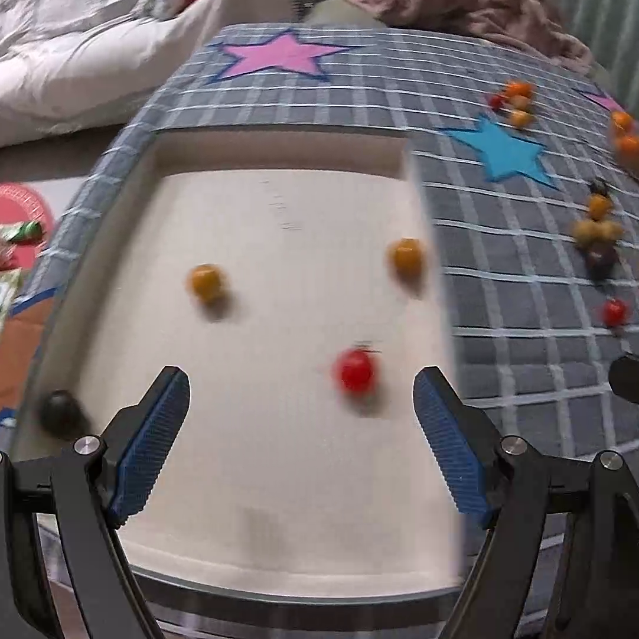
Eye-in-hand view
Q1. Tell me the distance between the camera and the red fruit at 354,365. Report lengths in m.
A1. 0.163

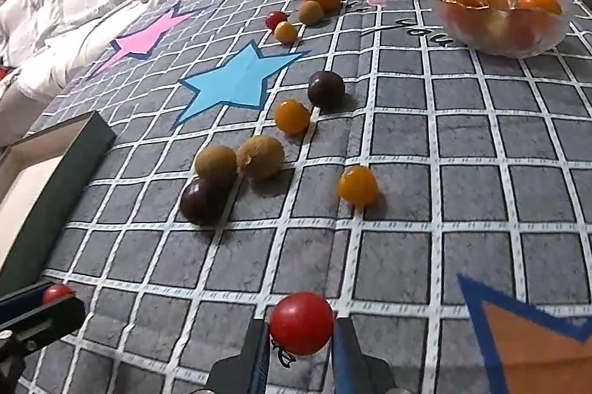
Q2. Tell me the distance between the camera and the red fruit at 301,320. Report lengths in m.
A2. 0.115

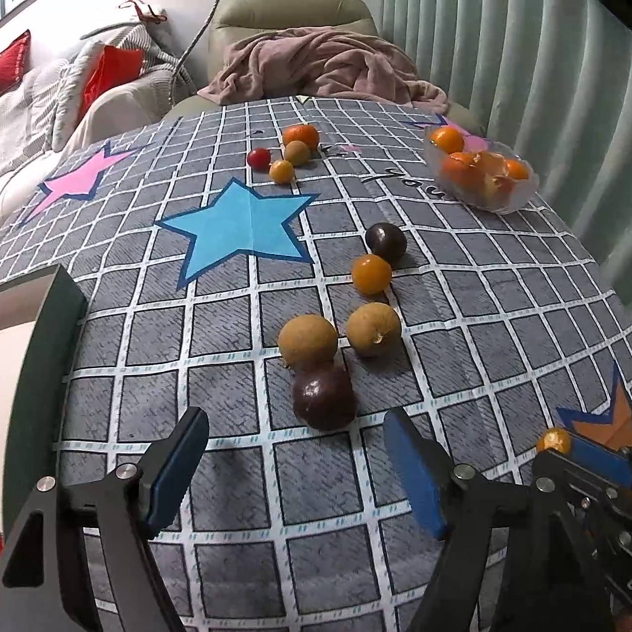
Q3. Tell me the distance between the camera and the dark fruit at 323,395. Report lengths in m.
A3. 0.115

